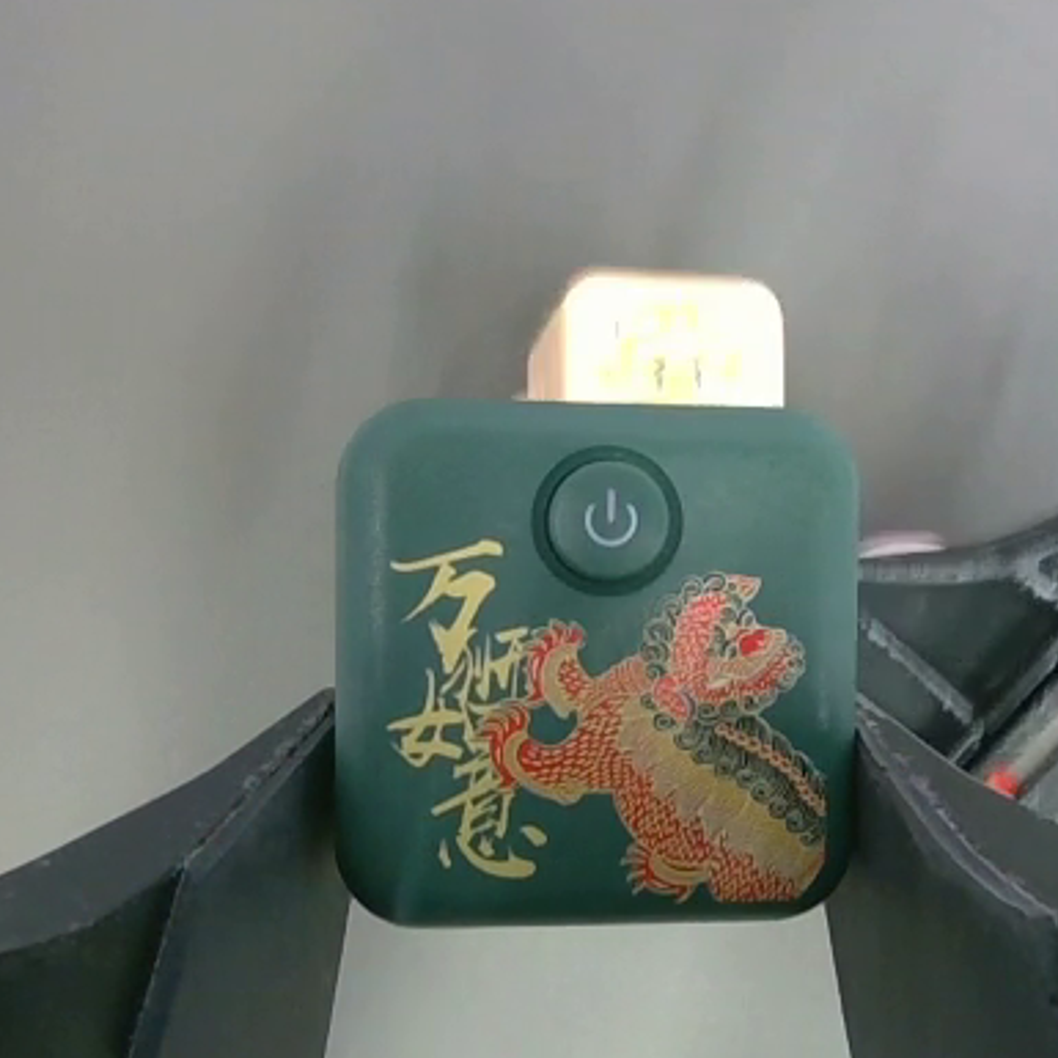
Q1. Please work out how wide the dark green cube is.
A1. 56mm.

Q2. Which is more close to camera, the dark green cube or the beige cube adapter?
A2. The dark green cube.

